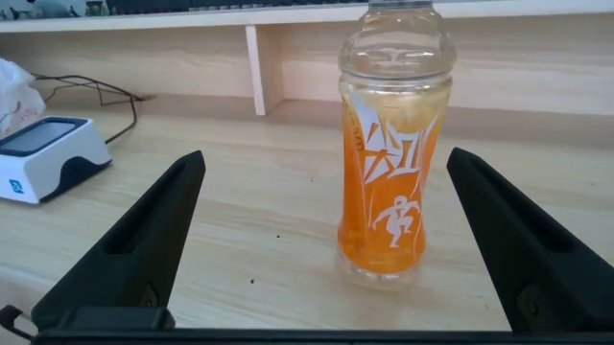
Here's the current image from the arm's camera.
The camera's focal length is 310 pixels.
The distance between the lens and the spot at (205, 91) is 71.8 cm.
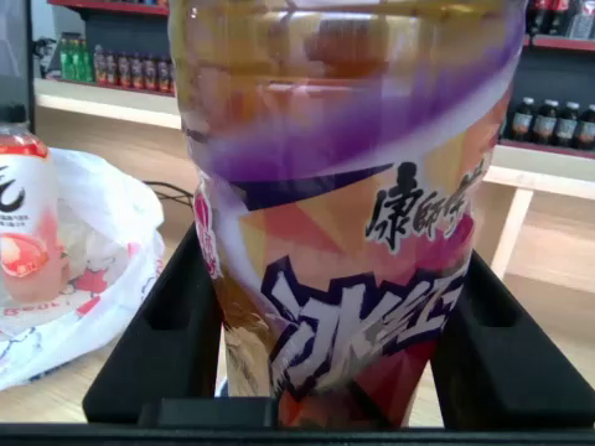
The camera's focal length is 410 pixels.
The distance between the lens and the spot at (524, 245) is 57.1 cm.
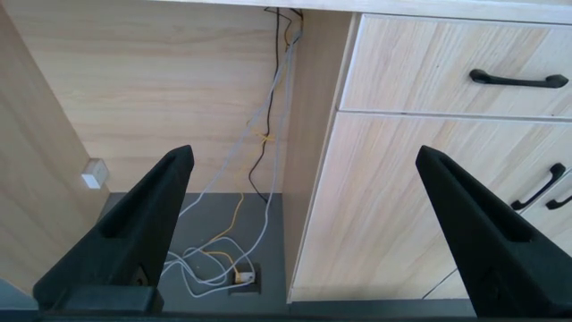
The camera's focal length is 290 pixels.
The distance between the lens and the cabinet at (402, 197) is 57.1 cm.
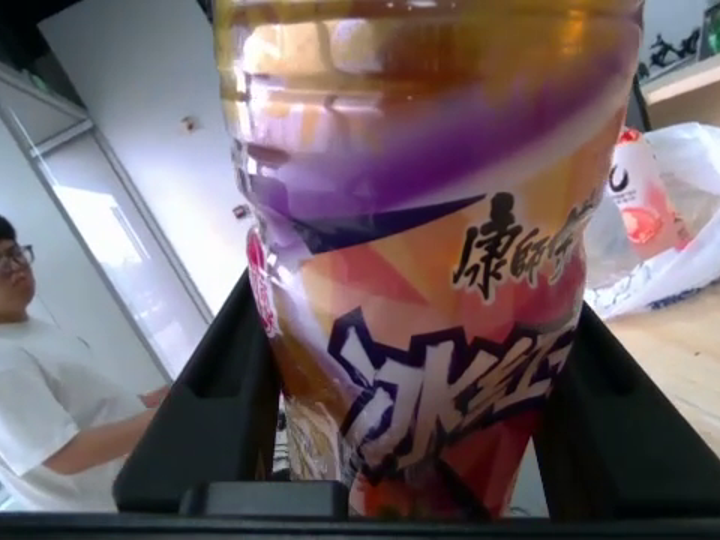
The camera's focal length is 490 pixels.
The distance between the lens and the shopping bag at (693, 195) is 61.0 cm.
